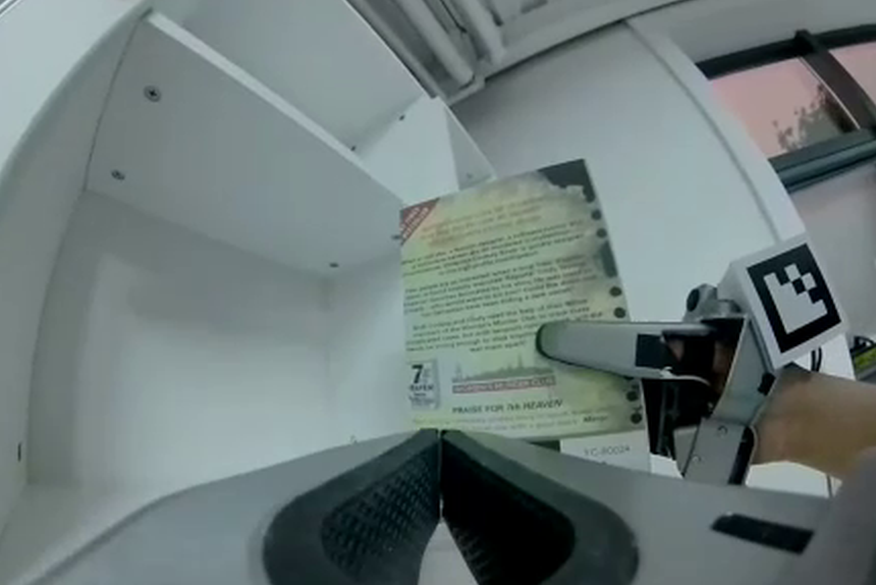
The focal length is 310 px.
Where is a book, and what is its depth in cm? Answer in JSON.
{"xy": [508, 302], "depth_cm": 22.3}
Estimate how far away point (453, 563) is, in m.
0.383
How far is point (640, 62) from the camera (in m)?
0.979
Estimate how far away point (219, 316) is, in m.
0.344
